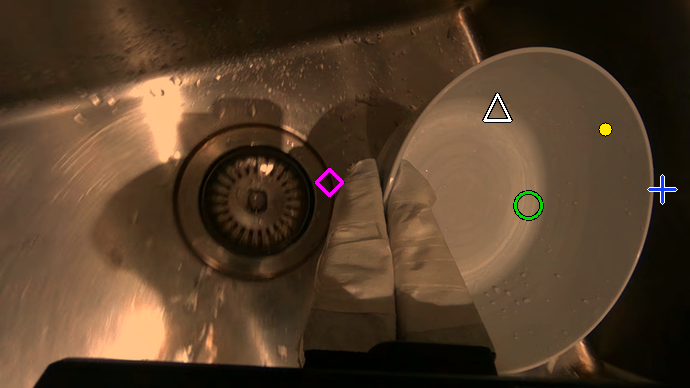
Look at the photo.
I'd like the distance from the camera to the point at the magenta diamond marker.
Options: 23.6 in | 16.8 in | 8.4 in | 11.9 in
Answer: 11.9 in
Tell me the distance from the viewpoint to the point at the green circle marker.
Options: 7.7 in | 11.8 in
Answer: 7.7 in
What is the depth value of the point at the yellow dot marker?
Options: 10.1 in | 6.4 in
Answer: 6.4 in
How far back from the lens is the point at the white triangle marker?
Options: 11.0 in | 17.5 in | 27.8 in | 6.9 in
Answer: 6.9 in
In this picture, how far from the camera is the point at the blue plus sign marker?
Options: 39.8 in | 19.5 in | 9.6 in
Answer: 9.6 in
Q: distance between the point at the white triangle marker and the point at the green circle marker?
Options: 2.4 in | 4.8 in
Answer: 2.4 in
